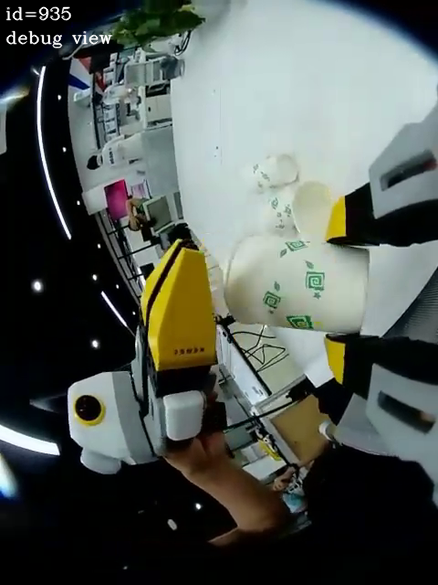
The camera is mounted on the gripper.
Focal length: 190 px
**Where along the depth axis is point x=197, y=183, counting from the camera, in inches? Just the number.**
29.0

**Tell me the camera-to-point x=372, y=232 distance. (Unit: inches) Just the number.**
2.5

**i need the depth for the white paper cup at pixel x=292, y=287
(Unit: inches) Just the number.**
3.9

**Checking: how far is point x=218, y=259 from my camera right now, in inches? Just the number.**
34.4

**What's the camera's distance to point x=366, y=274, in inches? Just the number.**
3.1

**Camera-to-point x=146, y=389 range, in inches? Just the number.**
4.5

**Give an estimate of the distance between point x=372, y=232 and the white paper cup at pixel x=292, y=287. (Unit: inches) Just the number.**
2.0

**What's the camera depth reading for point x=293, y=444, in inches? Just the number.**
52.9

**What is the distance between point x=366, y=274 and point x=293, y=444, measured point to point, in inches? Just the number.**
78.9

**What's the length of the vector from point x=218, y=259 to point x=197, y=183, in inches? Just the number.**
14.3

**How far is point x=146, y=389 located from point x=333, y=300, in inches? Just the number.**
5.2

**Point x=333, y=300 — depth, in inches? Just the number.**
3.4

